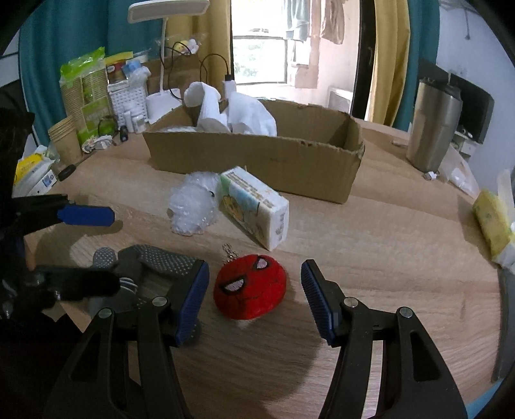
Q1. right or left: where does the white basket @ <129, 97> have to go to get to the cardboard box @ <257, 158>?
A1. right

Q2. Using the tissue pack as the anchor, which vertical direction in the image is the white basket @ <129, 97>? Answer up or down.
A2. up

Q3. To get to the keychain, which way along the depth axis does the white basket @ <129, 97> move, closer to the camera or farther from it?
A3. closer

